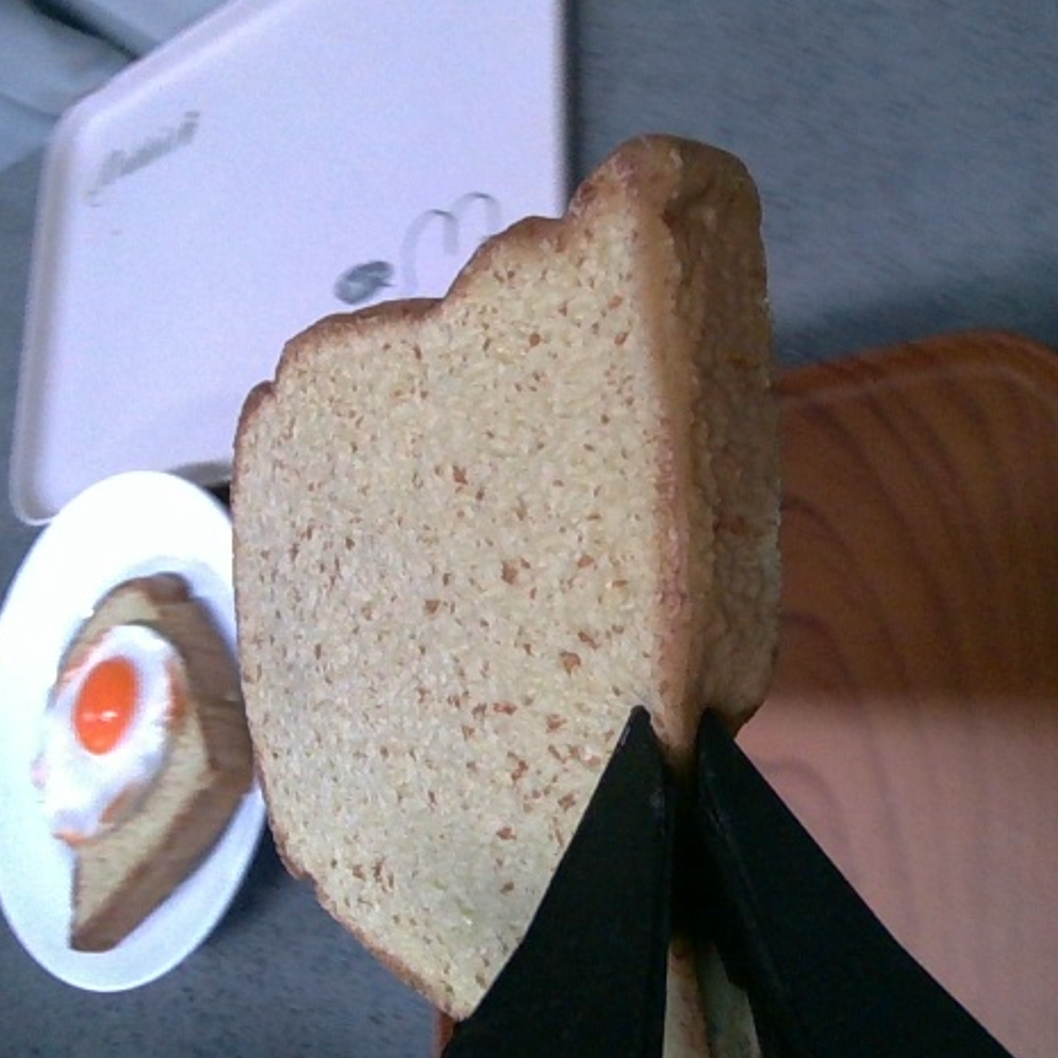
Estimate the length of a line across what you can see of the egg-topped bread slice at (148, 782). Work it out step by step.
Real size ≈ 12.4 cm
Edges: (106, 594), (173, 890)
Apparent size = √((173 - 106)² + (890 - 594)²) = 303 px
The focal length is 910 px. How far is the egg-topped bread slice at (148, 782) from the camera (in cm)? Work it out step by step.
Depth = focal length · real size / apparent size = 910 · 12.4 / 303 = 37.2 cm
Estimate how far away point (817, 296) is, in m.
0.28
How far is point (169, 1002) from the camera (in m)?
0.40
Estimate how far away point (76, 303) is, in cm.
52.3
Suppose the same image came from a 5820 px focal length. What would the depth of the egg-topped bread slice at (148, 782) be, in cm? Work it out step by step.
Depth = focal length · real size / apparent size = 5820 · 12.4 / 303 = 238.2 cm
